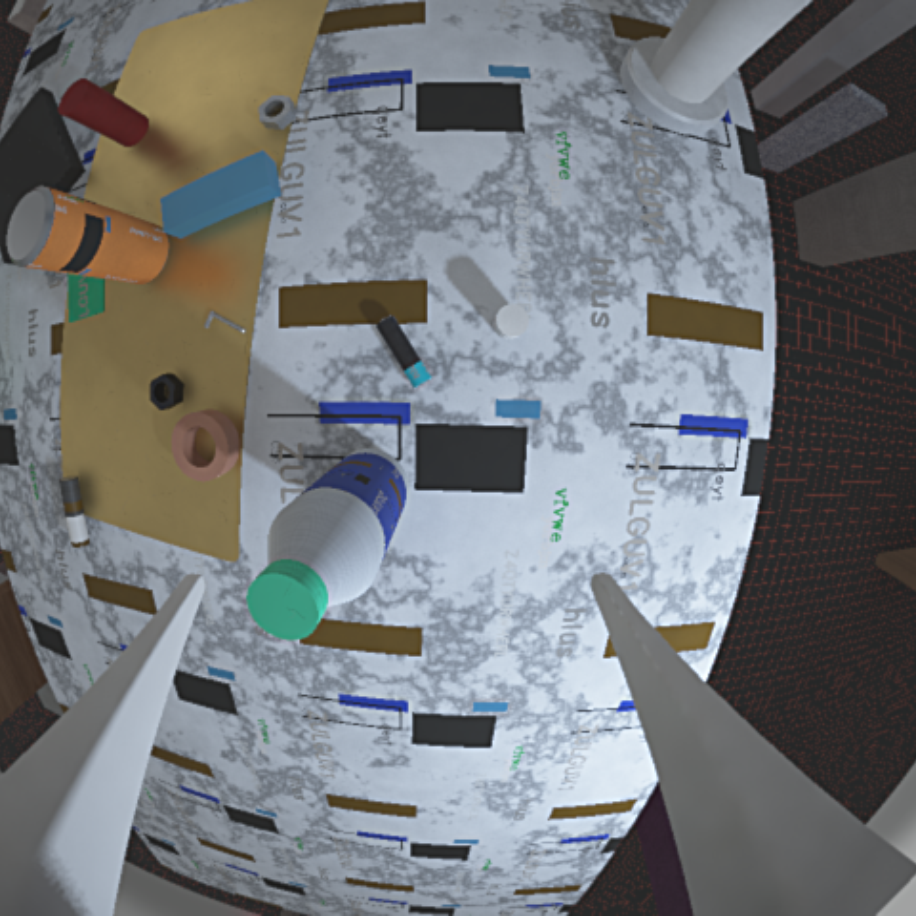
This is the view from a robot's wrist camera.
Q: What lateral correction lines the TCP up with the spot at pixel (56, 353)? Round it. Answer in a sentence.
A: I'd say 34 centimeters to the left.
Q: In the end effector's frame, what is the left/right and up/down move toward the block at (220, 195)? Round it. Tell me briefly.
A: 13 centimeters to the left and 13 centimeters up.
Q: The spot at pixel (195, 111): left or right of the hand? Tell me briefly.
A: My answer: left.
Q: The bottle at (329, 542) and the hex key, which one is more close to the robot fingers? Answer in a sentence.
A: The bottle is nearest.
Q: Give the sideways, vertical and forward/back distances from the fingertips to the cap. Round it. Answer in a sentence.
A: Shift 7 centimeters to the right, 3 centimeters up and 19 centimeters forward.
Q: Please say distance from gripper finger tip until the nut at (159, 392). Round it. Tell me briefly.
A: 31 centimeters, roughly.
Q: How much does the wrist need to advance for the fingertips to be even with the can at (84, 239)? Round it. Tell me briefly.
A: Approx. 18 centimeters.
